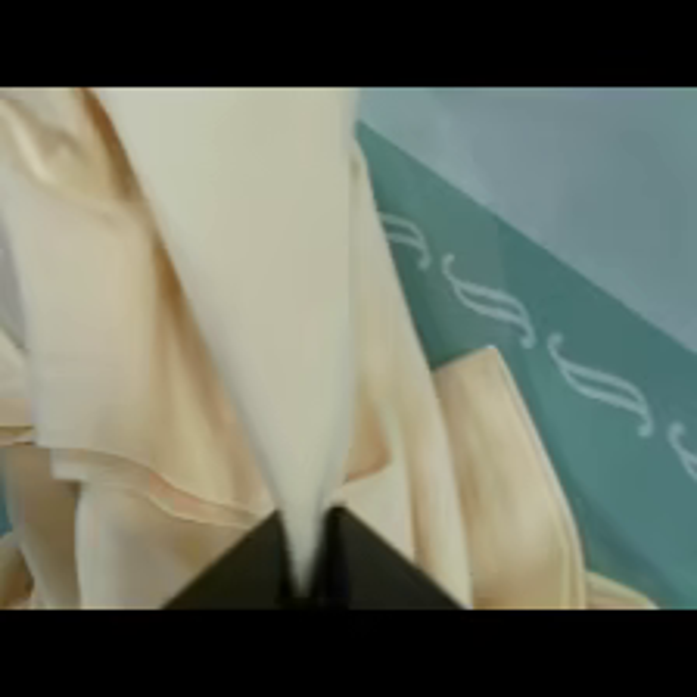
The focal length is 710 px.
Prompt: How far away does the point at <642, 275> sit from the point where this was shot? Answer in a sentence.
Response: From the viewpoint of this photo, the point at <642, 275> is 16.5 centimeters away.

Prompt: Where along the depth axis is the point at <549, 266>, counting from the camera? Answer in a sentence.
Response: In this image, the depth of the point at <549, 266> is roughly 17.5 centimeters.

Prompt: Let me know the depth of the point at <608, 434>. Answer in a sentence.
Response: In camera coordinates, the point at <608, 434> has a depth of 17.4 centimeters.

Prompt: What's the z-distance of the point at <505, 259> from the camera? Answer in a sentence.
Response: The point at <505, 259> has a depth from the camera of 18.0 centimeters.

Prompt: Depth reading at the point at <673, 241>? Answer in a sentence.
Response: The point at <673, 241> is at a depth of 16.1 centimeters.

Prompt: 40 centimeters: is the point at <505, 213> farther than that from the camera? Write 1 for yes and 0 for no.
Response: 0

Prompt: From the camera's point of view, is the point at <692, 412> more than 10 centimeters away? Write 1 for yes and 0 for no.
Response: 1

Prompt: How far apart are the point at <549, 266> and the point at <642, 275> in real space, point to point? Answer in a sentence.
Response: The actual distance between the point at <549, 266> and the point at <642, 275> is close to 2.1 centimeters.

